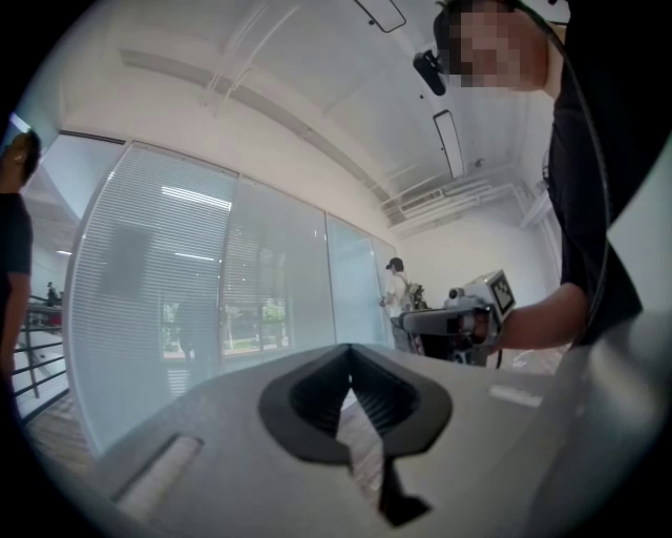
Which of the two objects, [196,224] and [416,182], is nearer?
[196,224]

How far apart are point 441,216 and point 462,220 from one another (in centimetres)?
48.6

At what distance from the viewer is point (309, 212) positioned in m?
1.675

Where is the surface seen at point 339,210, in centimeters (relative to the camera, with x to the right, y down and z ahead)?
(2.7, -75.5, 209.7)

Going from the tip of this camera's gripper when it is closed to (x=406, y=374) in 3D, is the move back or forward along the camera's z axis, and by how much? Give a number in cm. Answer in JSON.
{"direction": "back", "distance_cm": 5.1}

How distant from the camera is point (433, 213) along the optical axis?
2.637 meters

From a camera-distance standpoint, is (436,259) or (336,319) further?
(436,259)

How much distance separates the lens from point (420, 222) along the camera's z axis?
2873 mm

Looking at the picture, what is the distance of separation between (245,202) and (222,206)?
0.655 feet

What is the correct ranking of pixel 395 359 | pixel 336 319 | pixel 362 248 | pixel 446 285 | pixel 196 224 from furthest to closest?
1. pixel 446 285
2. pixel 362 248
3. pixel 336 319
4. pixel 196 224
5. pixel 395 359

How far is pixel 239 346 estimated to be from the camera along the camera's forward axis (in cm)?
89.0

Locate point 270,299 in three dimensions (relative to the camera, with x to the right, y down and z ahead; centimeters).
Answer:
(-51.3, 26.1, 113.9)

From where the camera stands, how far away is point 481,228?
2339 millimetres

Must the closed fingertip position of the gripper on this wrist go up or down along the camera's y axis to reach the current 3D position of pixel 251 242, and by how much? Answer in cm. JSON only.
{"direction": "up", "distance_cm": 23.8}

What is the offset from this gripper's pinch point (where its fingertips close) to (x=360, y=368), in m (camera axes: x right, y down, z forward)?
(0.006, 0.008, -0.025)

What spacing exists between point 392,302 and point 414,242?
2.039m

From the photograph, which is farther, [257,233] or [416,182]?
[416,182]

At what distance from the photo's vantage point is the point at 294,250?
1417 millimetres

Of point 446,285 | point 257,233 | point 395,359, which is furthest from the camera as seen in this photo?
point 446,285

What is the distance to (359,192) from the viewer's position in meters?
2.706

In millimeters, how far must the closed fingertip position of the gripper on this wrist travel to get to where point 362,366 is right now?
28

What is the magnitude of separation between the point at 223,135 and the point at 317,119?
1.173 meters

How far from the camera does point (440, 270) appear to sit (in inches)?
108.61

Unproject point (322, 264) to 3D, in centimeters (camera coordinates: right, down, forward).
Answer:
(-15.3, -1.6, 162.1)

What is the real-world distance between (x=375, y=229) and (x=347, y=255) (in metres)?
1.098

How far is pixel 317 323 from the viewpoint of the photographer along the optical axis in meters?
1.387

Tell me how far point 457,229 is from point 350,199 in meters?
2.211
